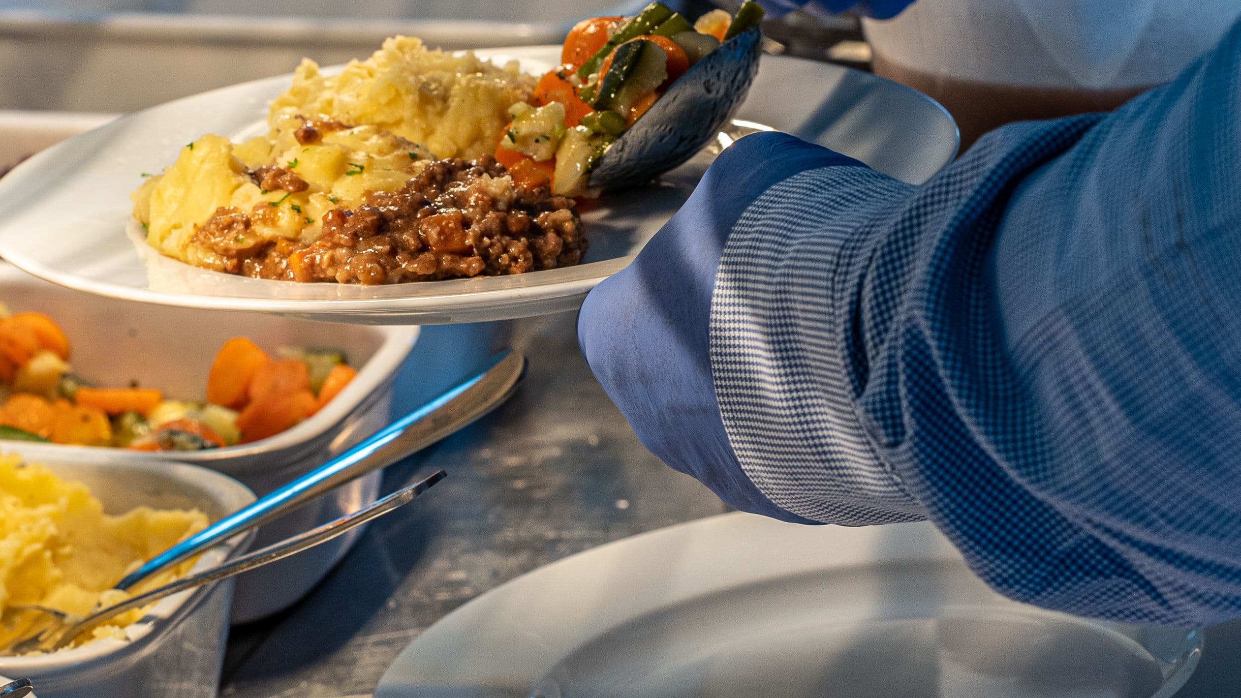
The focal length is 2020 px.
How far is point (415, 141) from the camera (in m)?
0.65
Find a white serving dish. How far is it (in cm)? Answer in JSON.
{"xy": [119, 259], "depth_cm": 57.9}
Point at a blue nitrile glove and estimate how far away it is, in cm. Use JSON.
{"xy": [677, 319], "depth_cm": 50.3}
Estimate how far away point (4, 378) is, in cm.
79.5
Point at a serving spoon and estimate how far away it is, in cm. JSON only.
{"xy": [70, 628], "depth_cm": 60.6}
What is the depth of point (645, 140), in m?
0.59
